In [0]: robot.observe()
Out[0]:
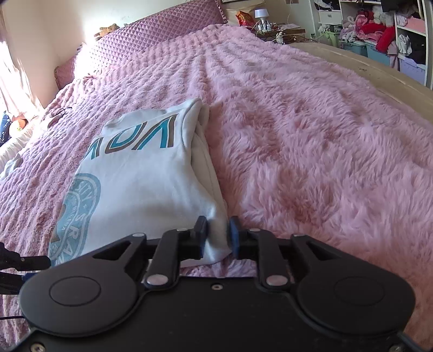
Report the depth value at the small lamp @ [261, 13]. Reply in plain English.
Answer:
Its depth is about 1123 millimeters.
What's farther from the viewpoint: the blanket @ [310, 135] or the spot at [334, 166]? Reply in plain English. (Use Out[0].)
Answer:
the blanket @ [310, 135]
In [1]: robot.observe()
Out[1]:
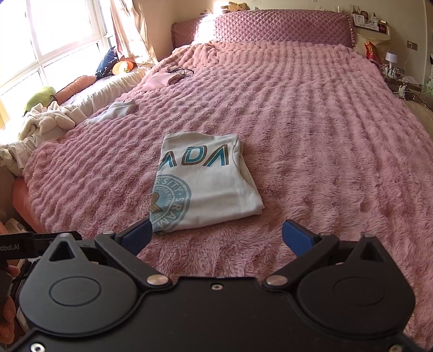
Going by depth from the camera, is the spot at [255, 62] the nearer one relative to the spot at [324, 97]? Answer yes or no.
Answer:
no
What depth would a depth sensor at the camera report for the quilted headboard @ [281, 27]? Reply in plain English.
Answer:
I'd say 1527 millimeters.
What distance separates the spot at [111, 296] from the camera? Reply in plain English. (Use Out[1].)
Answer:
I'd estimate 44 millimeters.
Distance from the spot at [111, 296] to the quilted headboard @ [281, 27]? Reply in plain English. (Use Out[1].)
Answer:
Looks like 2209 millimeters.
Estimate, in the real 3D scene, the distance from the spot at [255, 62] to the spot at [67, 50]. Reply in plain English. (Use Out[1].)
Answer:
Estimated: 1926 millimeters.
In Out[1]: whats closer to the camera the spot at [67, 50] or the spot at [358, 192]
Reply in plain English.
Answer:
Closer: the spot at [358, 192]
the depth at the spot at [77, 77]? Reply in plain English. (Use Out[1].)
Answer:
Depth: 1472 millimeters.
